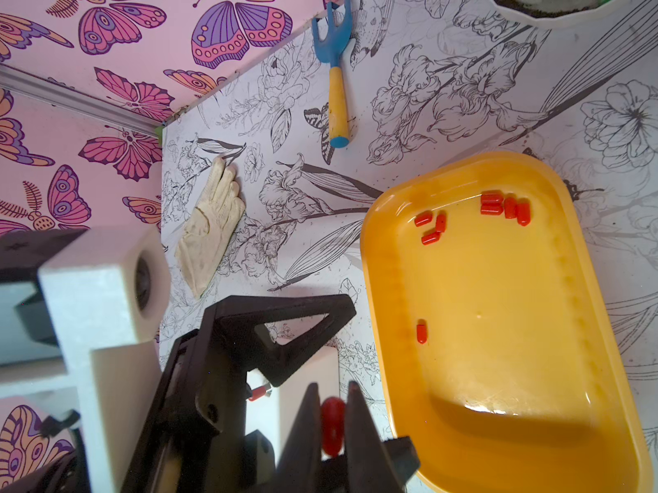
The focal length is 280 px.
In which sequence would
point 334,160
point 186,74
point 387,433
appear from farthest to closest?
point 186,74, point 334,160, point 387,433

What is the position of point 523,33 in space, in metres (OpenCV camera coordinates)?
(0.184, -0.187, 0.257)

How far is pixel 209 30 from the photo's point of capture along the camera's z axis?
0.46 meters

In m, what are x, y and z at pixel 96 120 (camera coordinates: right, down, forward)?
(-0.552, -0.278, 0.658)

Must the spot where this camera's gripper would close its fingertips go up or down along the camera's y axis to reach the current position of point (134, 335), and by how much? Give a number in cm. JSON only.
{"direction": "up", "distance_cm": 2.4}

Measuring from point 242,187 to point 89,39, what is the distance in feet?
1.17

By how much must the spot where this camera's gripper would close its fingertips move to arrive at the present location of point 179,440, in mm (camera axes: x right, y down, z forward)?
(-65, 29, 25)

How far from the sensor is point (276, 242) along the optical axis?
1.467ft

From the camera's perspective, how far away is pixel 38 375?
0.08m

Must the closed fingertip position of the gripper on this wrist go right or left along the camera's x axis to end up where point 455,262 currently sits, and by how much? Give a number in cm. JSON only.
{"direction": "right", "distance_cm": 12.8}

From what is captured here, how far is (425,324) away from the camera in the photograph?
30.0 centimetres

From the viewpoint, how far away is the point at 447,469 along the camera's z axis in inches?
9.61

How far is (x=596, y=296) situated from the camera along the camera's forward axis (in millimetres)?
173

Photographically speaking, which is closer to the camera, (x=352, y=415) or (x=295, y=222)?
(x=352, y=415)

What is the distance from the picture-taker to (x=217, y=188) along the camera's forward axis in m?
0.54

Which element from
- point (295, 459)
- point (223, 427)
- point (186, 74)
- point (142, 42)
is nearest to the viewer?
point (295, 459)

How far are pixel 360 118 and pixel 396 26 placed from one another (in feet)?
0.35

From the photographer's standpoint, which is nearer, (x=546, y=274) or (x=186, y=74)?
(x=546, y=274)

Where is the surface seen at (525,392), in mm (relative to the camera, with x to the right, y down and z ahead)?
(174, 121, 247)

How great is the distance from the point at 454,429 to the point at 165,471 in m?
0.27

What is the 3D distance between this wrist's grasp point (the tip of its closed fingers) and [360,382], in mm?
278

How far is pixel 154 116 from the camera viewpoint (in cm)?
71.5

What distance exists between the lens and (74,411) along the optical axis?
10.3cm

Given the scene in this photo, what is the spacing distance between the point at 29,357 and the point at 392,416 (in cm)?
25.1

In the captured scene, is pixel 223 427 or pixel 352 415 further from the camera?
pixel 223 427

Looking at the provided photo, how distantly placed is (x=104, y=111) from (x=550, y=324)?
2.978 feet

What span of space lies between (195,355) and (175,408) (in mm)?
25
